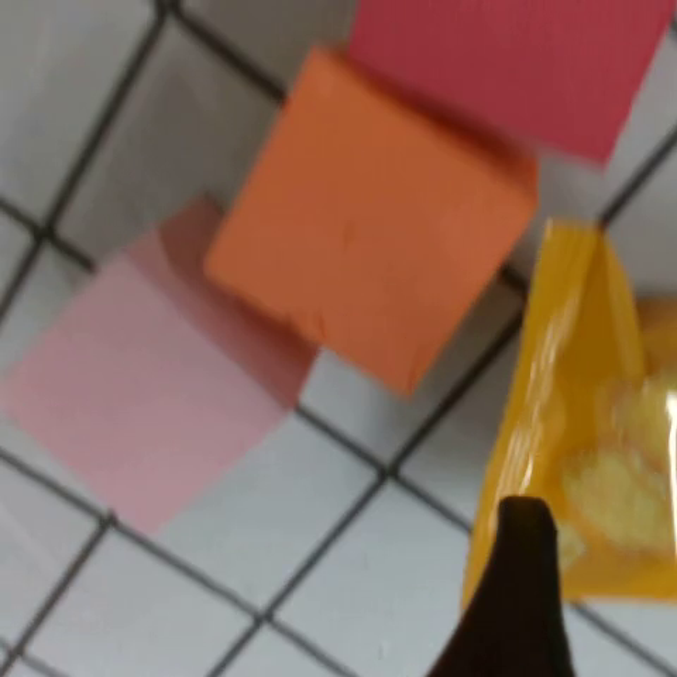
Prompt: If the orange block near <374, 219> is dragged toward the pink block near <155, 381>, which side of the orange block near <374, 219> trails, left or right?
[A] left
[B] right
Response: B

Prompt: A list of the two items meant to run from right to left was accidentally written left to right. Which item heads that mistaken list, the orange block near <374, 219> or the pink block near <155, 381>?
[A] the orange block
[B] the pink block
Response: B

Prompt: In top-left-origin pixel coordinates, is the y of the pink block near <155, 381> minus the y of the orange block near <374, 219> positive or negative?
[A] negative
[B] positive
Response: B

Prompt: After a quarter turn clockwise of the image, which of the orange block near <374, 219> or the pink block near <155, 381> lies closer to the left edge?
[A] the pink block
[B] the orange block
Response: A

